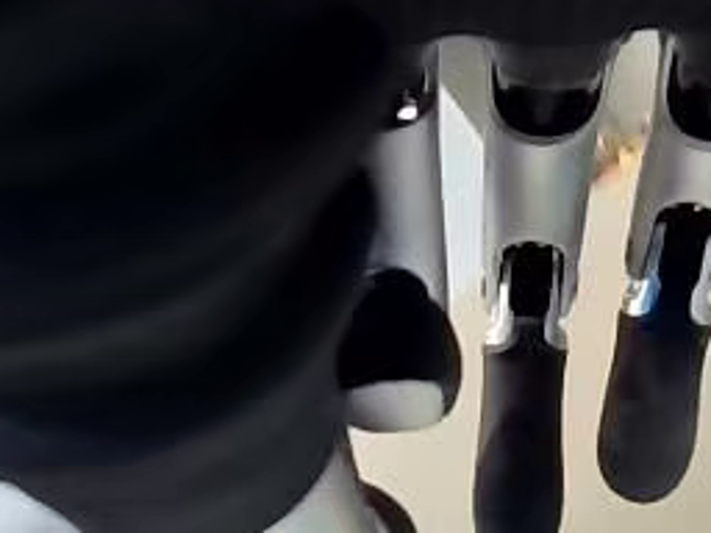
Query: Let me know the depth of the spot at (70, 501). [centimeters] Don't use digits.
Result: Seven centimetres.
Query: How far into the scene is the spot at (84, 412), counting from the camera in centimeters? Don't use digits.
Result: Six centimetres.
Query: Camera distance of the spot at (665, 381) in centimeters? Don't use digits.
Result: Thirteen centimetres.
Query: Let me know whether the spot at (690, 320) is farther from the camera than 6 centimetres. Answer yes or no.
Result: Yes.
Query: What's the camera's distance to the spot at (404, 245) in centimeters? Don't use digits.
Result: Eleven centimetres.
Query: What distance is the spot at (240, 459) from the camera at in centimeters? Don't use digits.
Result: Seven centimetres.
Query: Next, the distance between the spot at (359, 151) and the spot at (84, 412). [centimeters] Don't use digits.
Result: Three centimetres.
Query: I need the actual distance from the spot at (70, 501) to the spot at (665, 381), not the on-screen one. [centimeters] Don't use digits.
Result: Nine centimetres.
